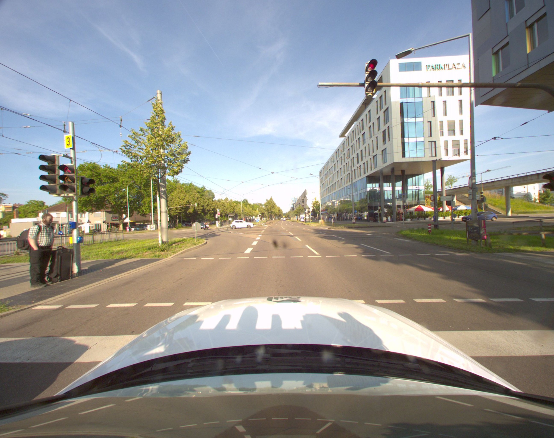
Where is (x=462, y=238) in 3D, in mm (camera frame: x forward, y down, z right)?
(11688, 1139, 10264)

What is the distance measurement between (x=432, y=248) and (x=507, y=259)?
8.49 feet

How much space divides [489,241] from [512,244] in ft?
2.75

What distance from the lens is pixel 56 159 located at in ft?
19.0

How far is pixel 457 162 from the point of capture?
127 ft

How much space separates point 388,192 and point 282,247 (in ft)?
151

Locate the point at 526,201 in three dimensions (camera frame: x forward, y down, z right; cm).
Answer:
(5053, -395, 5991)

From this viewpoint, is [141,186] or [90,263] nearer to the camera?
[90,263]

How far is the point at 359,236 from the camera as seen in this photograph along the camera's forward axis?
15.3m

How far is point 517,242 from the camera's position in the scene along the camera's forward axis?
9484 millimetres

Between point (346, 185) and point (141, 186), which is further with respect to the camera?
point (346, 185)

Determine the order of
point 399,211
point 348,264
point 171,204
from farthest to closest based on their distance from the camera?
point 171,204 → point 399,211 → point 348,264

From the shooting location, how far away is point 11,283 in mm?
5194

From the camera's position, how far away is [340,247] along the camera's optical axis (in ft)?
33.1

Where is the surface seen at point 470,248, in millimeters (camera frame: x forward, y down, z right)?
(8640, 1254, 7890)

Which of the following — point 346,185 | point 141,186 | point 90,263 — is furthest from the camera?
point 346,185

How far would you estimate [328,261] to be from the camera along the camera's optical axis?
23.5 ft

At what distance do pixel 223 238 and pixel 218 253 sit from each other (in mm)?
8160

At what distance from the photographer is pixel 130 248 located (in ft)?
39.2

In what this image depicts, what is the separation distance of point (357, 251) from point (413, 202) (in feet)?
159

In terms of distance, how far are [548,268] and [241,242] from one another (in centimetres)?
1249

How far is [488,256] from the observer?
746cm

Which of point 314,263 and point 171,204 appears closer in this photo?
point 314,263
